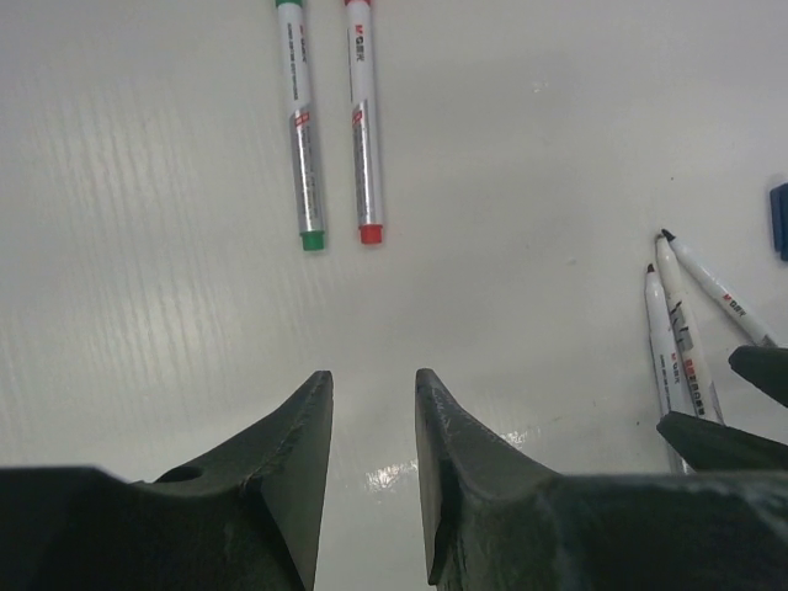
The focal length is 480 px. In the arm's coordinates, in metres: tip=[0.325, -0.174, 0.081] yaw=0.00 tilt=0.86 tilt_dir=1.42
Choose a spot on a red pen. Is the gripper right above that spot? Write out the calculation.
Red pen: pixel (363, 123)
Going straight down, the gripper lands at: (356, 359)
Offset right in the image ≈ 0.002 m
Offset up in the image ≈ 0.100 m
Image right, in the arm's axes = (cos(yaw), sin(yaw)) = (cos(0.00), sin(0.00)) = (1.000, 0.000)
Image up, in the arm's axes = (-sin(yaw), cos(yaw)) = (0.000, 1.000)
Move = offset right · image right + offset up · image up = 0.002 · (1.000, 0.000) + 0.100 · (0.000, 1.000) = (0.002, 0.100) m
Target = tip + move = (0.325, -0.174) + (0.002, 0.100) = (0.327, -0.074) m
Length of the move = √(0.002² + 0.100²) = 0.100 m
Lined up (within 0.02 m)? 0.100 ≥ 0.02, so no
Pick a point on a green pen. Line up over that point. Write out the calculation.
Green pen: pixel (299, 123)
Going straight down, the gripper lands at: (356, 359)
Offset right in the image ≈ -0.024 m
Offset up in the image ≈ 0.097 m
Image right, in the arm's axes = (cos(yaw), sin(yaw)) = (cos(0.00), sin(0.00)) = (1.000, 0.000)
Image up, in the arm's axes = (-sin(yaw), cos(yaw)) = (0.000, 1.000)
Move = offset right · image right + offset up · image up = -0.024 · (1.000, 0.000) + 0.097 · (0.000, 1.000) = (-0.024, 0.097) m
Target = tip + move = (0.325, -0.174) + (-0.024, 0.097) = (0.301, -0.077) m
Length of the move = √((-0.024)² + 0.097²) = 0.100 m
Lined up before the move (within 0.02 m)? 0.100 ≥ 0.02, so no
